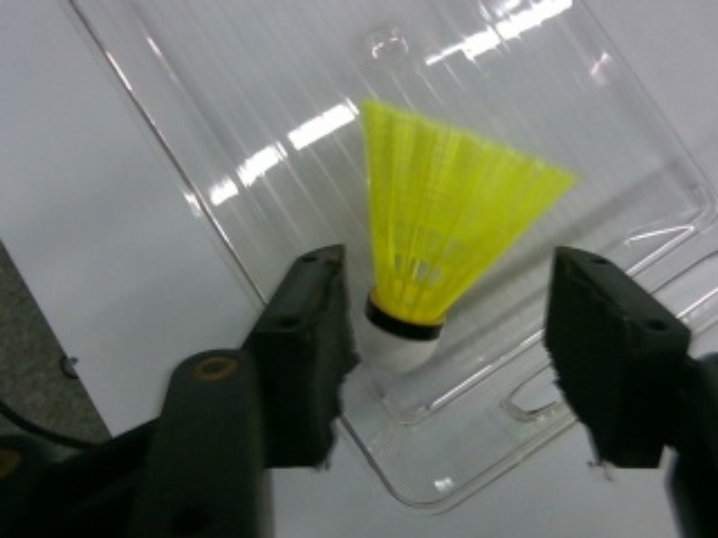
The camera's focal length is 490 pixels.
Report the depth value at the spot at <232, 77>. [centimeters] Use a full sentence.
Seen from the camera, the spot at <232, 77> lies at a depth of 19.0 centimeters.
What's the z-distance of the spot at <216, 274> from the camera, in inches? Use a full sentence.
From the lens, the spot at <216, 274> is about 7.3 inches away.
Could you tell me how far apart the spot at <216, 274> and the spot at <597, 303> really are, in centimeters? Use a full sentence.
distance from the spot at <216, 274> to the spot at <597, 303> is roughly 14.1 centimeters
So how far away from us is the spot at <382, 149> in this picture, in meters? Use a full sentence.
The distance from the camera to the spot at <382, 149> is 0.152 meters.
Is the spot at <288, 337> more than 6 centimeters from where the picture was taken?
Yep.
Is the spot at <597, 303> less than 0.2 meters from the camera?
Yep.
